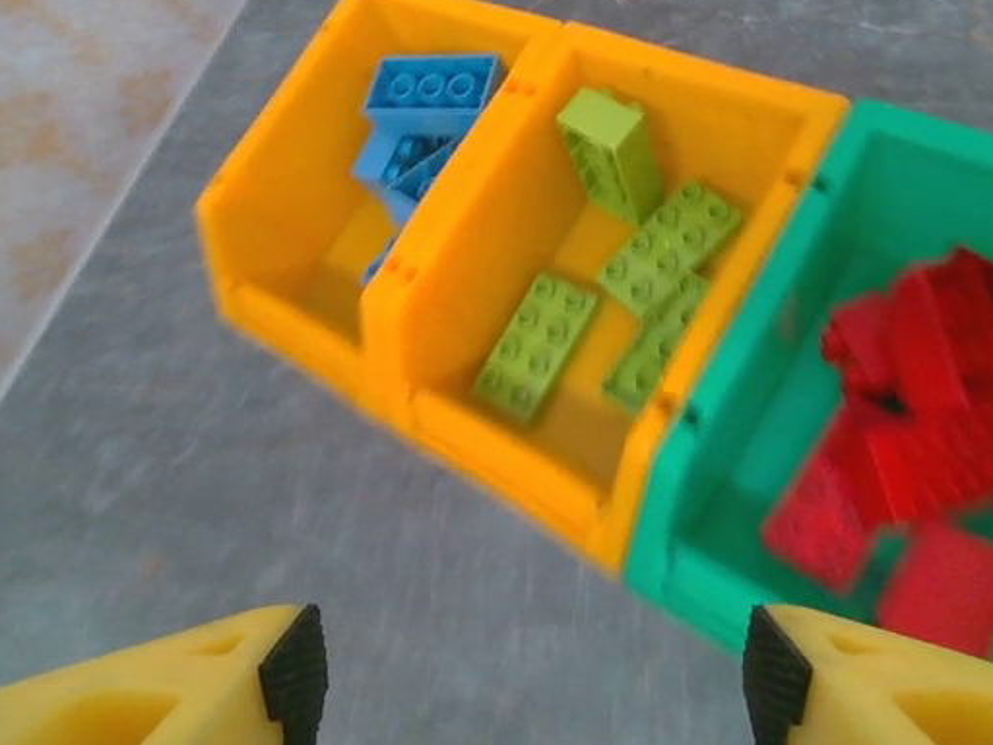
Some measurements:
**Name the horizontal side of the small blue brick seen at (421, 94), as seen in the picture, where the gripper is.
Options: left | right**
right

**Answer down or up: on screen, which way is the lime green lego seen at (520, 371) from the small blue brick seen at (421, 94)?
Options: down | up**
down

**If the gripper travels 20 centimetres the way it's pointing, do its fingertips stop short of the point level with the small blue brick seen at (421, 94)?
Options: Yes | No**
Yes

